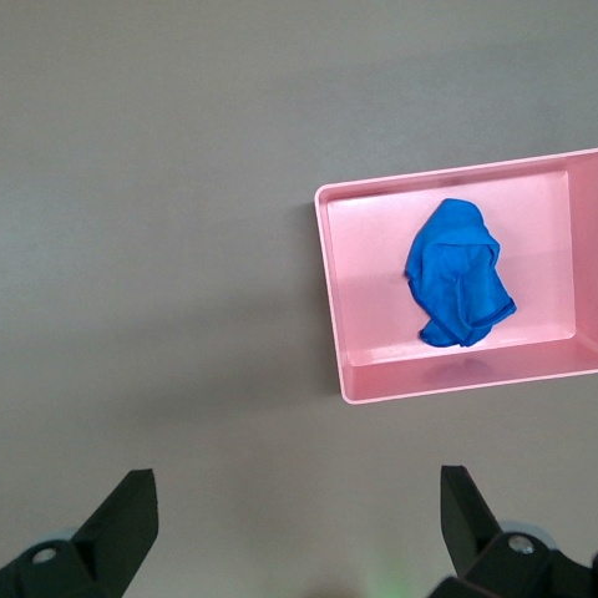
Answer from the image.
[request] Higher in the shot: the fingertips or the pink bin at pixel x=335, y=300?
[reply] the pink bin at pixel x=335, y=300
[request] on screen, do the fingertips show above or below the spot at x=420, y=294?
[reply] below
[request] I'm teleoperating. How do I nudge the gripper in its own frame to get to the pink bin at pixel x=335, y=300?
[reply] 2 centimetres right, then 1 centimetre up, then 40 centimetres forward
